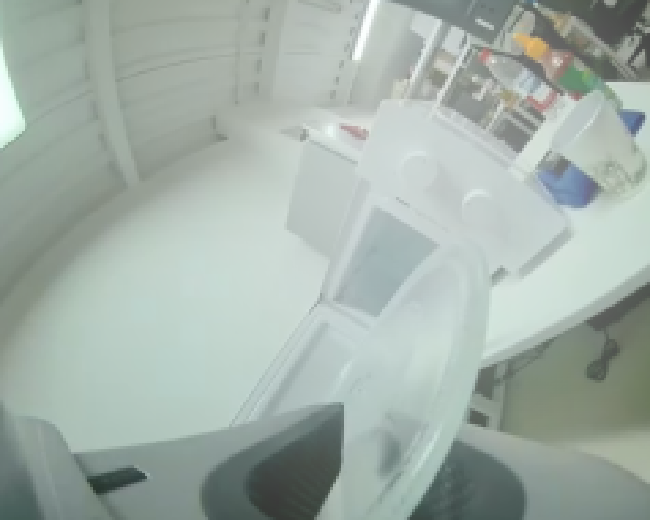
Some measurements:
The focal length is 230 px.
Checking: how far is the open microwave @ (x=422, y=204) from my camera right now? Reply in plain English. That's 0.9 ft.
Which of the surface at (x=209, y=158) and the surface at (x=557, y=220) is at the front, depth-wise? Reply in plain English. That would be the surface at (x=557, y=220).
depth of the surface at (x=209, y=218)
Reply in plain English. Somewhere near 4.6 ft.
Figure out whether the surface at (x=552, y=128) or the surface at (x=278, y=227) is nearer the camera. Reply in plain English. The surface at (x=552, y=128), it seems.
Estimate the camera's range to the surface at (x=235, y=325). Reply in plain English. Looks like 3.3 ft.
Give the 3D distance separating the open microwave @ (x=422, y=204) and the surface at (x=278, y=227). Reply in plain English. Looks like 4.1 ft.
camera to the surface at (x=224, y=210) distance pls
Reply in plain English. It's about 4.8 ft away.
